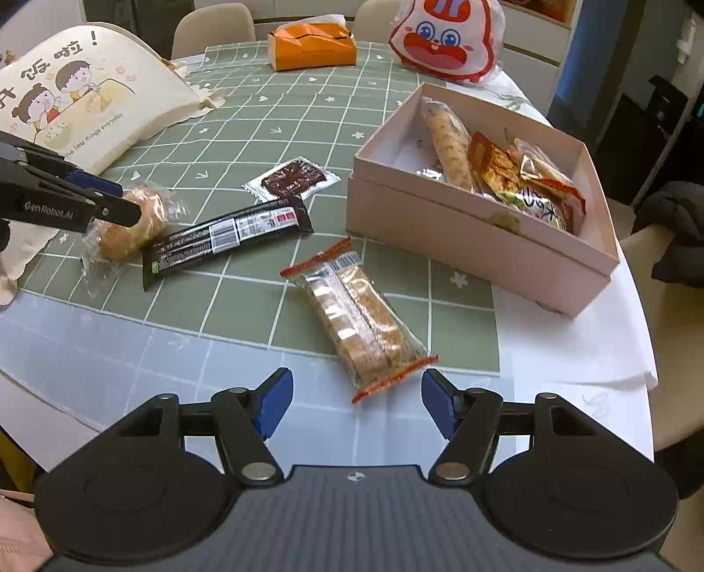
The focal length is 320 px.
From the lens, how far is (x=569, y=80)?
233.0 centimetres

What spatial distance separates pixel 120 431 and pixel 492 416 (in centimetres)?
9.5

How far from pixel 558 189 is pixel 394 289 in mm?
179

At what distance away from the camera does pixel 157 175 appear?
0.298m

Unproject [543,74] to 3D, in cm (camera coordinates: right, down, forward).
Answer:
(81.5, -96.7, 100.7)

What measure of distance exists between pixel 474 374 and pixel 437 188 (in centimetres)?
12.0

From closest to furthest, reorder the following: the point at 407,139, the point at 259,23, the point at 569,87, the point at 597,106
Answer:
the point at 407,139
the point at 259,23
the point at 597,106
the point at 569,87

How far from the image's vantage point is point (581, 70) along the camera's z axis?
2.077 meters

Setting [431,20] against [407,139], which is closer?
[407,139]

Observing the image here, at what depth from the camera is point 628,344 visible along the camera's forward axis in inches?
7.82

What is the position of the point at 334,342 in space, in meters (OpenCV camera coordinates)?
(-0.013, 0.027, 0.189)

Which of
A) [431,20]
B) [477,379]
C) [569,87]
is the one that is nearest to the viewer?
[477,379]

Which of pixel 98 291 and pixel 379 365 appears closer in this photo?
pixel 379 365

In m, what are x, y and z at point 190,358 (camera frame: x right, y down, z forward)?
(-0.108, 0.041, 0.191)

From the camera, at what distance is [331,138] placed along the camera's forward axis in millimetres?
338

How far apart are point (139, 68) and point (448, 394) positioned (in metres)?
0.519

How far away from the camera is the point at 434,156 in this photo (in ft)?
1.055

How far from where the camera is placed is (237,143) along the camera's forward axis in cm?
33.3

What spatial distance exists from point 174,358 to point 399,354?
14.5 cm

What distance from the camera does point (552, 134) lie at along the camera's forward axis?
28.1cm

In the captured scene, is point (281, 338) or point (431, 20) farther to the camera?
point (431, 20)

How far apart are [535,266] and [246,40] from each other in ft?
4.743

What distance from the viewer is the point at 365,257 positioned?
24.0 cm
